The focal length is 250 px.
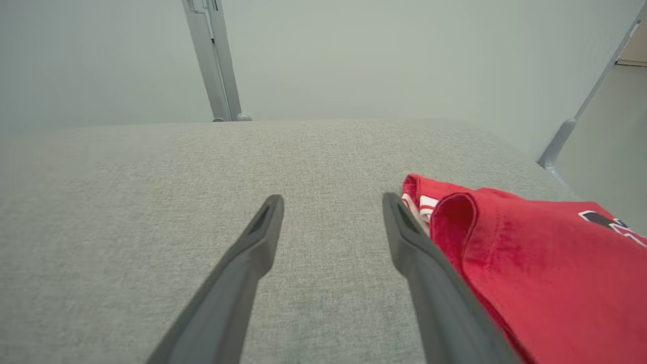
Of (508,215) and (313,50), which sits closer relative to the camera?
(508,215)

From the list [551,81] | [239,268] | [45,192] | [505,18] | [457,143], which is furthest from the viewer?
[551,81]

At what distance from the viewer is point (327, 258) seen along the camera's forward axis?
0.174 meters

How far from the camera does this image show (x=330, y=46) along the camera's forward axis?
0.565 meters

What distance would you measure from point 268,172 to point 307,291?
5.00 inches

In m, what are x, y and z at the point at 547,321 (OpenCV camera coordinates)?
(0.118, 0.074, 0.127)

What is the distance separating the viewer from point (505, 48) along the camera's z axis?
0.580 m

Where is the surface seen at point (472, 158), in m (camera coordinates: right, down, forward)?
(0.175, -0.026, 0.292)

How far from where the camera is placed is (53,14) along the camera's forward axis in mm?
473

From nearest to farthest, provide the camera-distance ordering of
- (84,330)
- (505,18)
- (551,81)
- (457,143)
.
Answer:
1. (84,330)
2. (457,143)
3. (505,18)
4. (551,81)

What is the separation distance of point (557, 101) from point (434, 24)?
438 millimetres

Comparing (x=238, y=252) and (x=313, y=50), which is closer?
(x=238, y=252)

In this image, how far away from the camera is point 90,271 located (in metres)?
0.158

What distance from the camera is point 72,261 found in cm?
16.2

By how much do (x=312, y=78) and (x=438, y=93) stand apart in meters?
0.329

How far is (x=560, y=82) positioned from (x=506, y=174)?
613 millimetres

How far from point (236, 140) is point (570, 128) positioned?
945mm

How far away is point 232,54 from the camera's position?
0.564m

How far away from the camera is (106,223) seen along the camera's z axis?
18.8 cm

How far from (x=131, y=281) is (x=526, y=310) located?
23.3cm

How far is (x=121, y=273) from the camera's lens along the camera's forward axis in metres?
0.158

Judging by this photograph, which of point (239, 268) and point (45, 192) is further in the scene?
point (45, 192)

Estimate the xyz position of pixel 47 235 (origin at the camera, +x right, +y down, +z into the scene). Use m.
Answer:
(-0.206, 0.041, 0.176)
